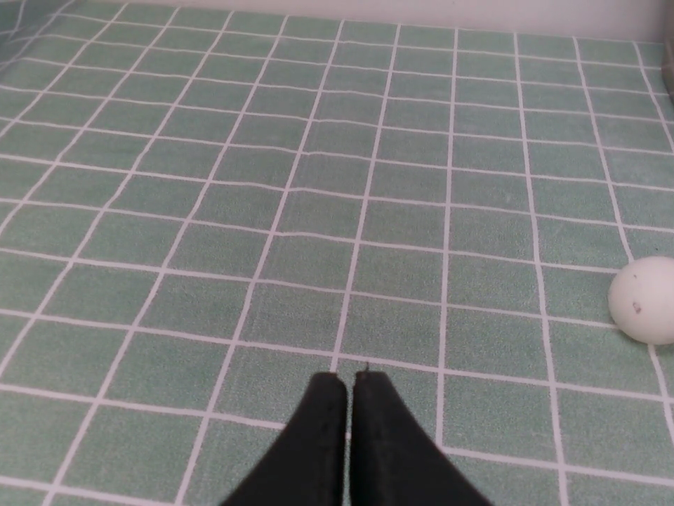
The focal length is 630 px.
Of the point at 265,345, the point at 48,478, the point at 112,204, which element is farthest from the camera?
the point at 112,204

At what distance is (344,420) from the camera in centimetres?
9.6

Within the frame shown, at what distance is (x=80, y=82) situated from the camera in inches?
17.74

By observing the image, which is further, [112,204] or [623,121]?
[623,121]

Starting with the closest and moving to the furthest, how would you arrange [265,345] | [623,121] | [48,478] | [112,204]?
[48,478]
[265,345]
[112,204]
[623,121]

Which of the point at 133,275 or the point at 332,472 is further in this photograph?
the point at 133,275

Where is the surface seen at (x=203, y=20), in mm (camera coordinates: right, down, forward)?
(-110, -191, 526)

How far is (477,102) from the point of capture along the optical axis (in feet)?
1.47

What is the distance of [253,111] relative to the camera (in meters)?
0.43

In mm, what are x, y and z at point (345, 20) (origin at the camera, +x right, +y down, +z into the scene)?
(7, -194, 534)

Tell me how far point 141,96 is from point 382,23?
0.21m

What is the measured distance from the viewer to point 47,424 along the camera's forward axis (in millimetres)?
258

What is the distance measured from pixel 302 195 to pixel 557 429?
0.19 metres

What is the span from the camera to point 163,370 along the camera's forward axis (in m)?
0.28

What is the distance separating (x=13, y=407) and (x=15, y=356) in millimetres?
27

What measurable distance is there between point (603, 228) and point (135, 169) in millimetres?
273

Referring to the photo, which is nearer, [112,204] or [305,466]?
[305,466]

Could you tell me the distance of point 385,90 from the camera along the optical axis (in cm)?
45.6

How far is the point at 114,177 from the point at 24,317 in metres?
0.11

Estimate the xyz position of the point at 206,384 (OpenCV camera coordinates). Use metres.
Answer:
(-0.057, 0.057, 0.274)

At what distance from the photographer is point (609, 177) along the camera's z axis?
39.0 centimetres

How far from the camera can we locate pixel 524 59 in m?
0.50

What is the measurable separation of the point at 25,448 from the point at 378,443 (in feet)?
0.70
